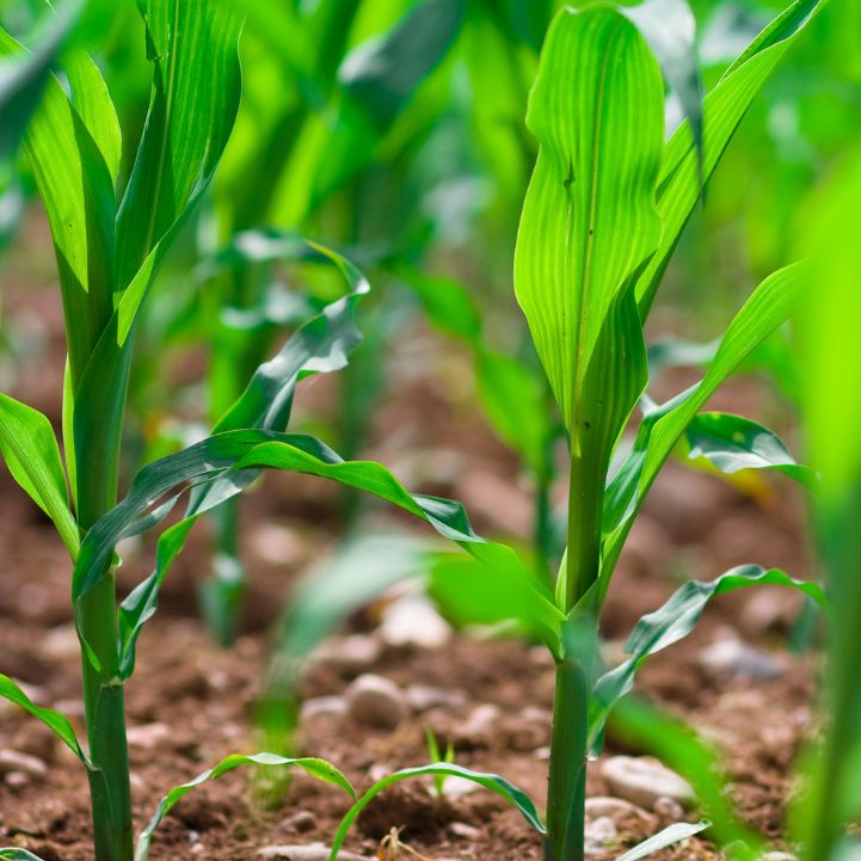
A grasp on the white stone located at (x=645, y=780) requires a jaw opening of about 19 millimeters.
The estimate for the length of the white stone located at (x=645, y=780) is 35 millimeters.
distance from the green leaf located at (x=177, y=48) to the leaf midrib located at (x=590, y=239) is roughly 137 millimeters
